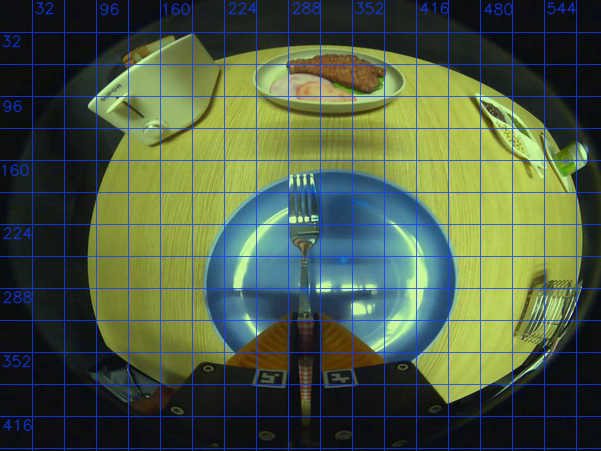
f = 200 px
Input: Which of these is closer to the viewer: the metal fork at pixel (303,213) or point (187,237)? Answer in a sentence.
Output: The metal fork at pixel (303,213) is closest.
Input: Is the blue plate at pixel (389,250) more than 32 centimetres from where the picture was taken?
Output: nope
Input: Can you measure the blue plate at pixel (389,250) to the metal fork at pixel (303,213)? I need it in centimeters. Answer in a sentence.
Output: The distance is about 8.0 centimetres.
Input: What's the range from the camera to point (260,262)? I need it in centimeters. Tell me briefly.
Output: About 17.3 centimetres from the camera.
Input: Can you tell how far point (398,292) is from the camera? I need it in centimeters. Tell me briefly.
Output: 15.4 centimetres from the camera.
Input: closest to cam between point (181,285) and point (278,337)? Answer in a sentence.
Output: Point (278,337) is nearer the lens.
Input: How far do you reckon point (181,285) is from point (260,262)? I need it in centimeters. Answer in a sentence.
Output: The distance is about 10.8 centimetres.
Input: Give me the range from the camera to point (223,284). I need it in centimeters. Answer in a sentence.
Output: The depth is 16.1 centimetres.
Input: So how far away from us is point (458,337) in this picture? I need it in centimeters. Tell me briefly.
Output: Roughly 13.8 centimetres.
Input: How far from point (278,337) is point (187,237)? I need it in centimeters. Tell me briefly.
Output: Around 16.0 centimetres.
